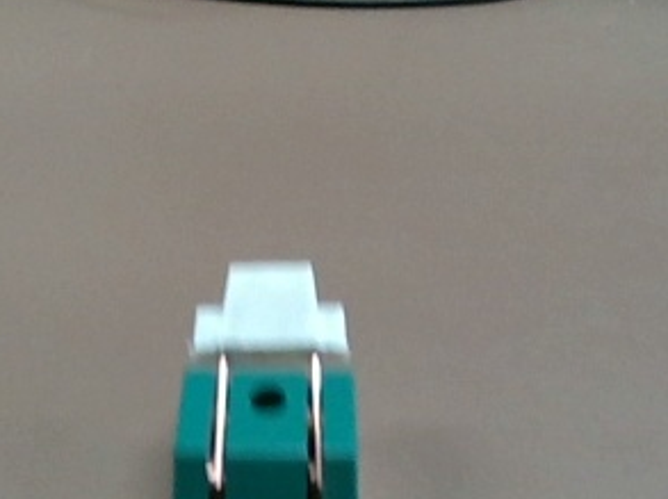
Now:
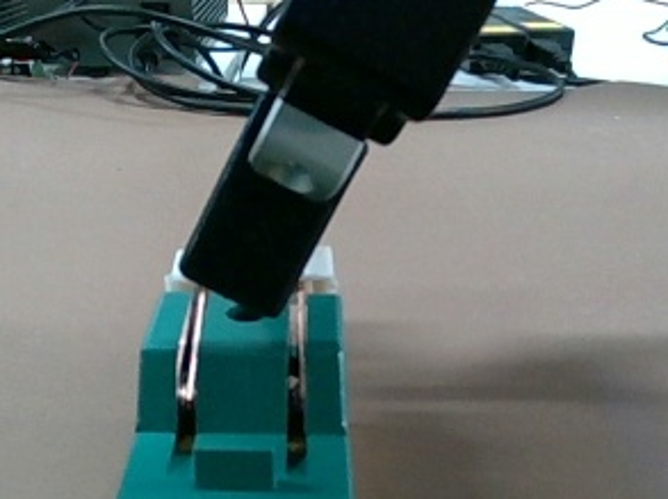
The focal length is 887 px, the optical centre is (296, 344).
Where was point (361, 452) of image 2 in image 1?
[368, 474]
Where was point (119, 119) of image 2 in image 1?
[111, 8]
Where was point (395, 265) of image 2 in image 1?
[400, 228]
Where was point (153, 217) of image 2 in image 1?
[157, 159]
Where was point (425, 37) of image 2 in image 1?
moved
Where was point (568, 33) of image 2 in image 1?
out of view
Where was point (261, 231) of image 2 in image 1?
moved
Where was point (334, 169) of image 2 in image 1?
moved
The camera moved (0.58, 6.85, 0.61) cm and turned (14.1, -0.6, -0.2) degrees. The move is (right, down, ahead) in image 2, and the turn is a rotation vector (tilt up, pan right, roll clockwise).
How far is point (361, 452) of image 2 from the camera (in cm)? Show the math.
Same point in image 1: (368, 474)
Lens distortion: small
Without the rotation = (368, 474) rotated by (-14.1, 0.6, 0.2) degrees = (382, 711)
Parallax in y = 711 - 452 = 259 px
Pixels from centre = 711 - 344 = 367 px
Depth = (focal length * move down - pixels from centre * move ahead) / parallax = (887 * 6.85 - 367 * 0.61) / 259 = (6075.95 - 223.87) / 259 = 5852.08 / 259 = 22.6 cm
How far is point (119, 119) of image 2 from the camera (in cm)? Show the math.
Same point in image 1: (111, 8)
Lens distortion: small
Without the rotation = (111, 8) rotated by (-14.1, 0.6, 0.2) degrees = (132, 240)
Parallax in y = 240 - 119 = 121 px
Pixels from centre = 240 - 344 = -104 px
Depth = (focal length * move down - pixels from centre * move ahead) / parallax = (887 * 6.85 - (-104) * 0.61) / 121 = (6075.95 - (-63.44)) / 121 = 6139.39 / 121 = 50.7 cm
